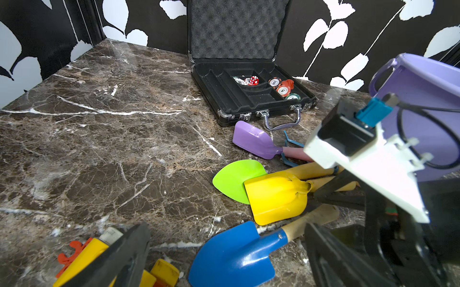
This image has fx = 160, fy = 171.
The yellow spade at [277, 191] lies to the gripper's right.
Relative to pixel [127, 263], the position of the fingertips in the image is higher.
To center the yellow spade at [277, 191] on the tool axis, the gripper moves 7.5 cm right and 8.3 cm down.
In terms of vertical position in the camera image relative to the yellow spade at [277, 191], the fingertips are further down.
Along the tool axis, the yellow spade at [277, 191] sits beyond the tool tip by 11.5 cm.
